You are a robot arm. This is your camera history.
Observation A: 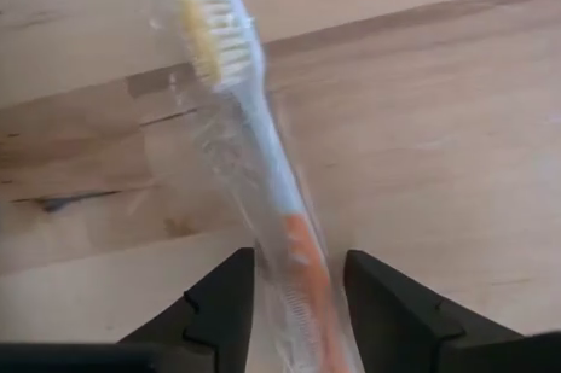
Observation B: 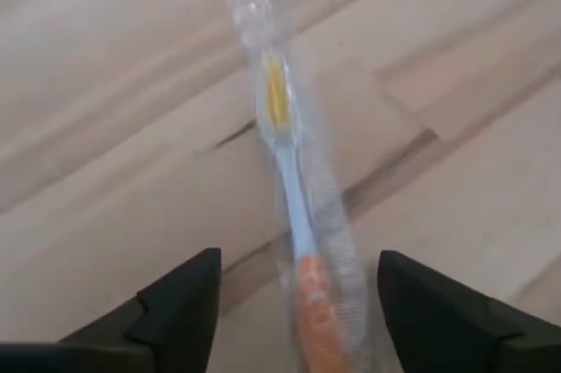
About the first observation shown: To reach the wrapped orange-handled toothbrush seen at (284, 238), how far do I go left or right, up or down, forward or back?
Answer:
left: 4 mm, up: 8 mm and forward: 0 mm
